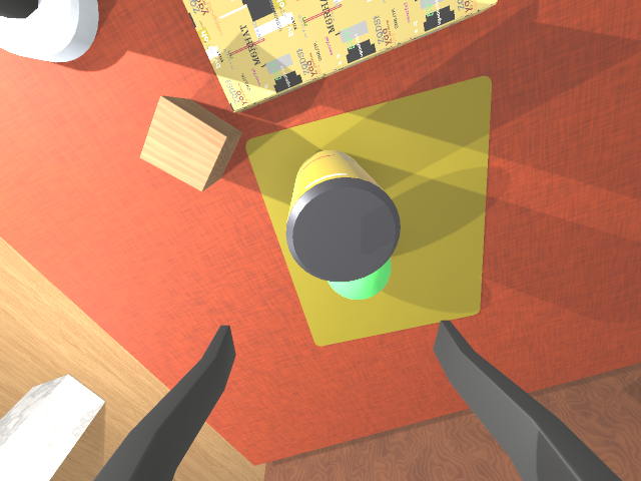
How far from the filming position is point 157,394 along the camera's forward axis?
156.8 cm

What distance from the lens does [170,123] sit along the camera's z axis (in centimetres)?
18.1

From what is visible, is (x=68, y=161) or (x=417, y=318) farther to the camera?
(x=417, y=318)

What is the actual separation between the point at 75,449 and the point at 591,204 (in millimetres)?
2949

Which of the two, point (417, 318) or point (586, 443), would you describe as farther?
point (586, 443)

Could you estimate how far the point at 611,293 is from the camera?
1.085ft

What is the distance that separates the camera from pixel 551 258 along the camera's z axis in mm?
303

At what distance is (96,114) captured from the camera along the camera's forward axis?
219 millimetres

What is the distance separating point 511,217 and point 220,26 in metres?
0.321

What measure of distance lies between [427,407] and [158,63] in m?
0.568

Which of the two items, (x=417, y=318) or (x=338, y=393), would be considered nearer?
(x=417, y=318)

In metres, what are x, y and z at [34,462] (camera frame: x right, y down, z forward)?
(-1.360, 1.055, 1.211)

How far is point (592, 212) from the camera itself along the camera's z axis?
0.279 m

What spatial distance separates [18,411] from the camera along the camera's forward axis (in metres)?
1.329

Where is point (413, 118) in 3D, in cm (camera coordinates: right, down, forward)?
(8.3, -10.9, 22.9)

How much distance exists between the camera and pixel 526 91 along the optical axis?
0.224 m

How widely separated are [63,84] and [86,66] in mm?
26
